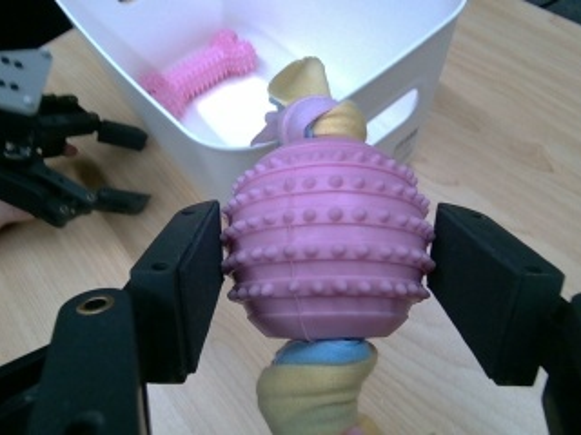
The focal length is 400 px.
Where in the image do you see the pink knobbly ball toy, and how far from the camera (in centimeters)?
(327, 245), 8.1 centimeters

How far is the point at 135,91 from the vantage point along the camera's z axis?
8.60 inches

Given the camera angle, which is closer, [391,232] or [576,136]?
[391,232]

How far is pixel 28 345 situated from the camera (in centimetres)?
29.8

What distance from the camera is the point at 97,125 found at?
0.341m

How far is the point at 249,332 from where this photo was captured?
28.3cm

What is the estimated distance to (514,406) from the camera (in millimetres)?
243

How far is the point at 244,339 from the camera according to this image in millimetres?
281

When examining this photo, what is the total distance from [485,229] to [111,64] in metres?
0.204

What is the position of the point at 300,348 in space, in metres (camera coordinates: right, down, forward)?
(0.002, 0.028, 0.085)

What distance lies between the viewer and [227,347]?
280mm

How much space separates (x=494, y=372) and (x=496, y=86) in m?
0.363

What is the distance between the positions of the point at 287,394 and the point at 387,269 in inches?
1.32

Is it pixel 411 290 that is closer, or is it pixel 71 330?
pixel 71 330

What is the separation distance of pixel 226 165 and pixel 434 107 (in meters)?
0.252

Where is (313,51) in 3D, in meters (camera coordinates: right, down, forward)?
(0.022, -0.158, 0.375)

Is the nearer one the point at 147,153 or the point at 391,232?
the point at 391,232

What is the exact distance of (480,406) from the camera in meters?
0.245
